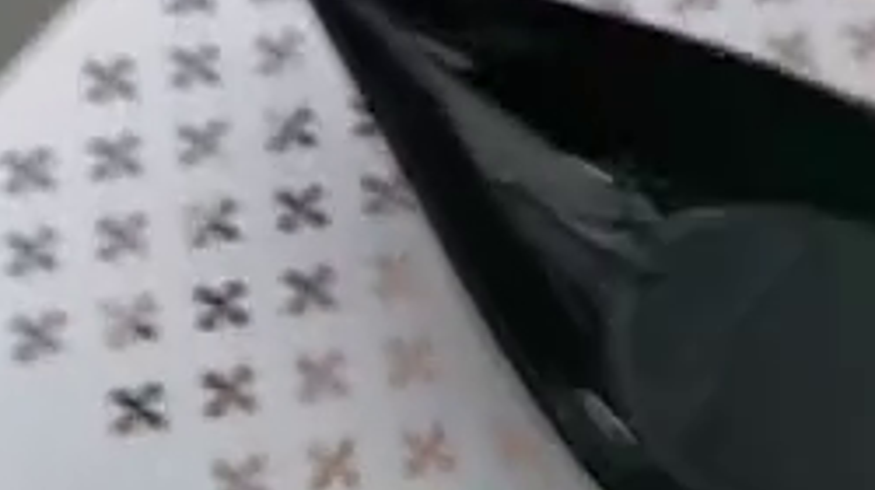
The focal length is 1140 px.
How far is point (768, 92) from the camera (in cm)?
12.5
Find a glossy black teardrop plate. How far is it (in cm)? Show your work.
Pixel: (747, 274)
Edges: (560, 436), (715, 49)
Apparent size = sqrt((715 - 560)^2 + (436 - 49)^2) = 417 px
Physical size: about 4.6 cm
Distance from the camera = focal length * physical size / apparent size = 1140 * 4.6 / 417 = 12.6 cm
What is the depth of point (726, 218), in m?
0.127
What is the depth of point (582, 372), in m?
0.122
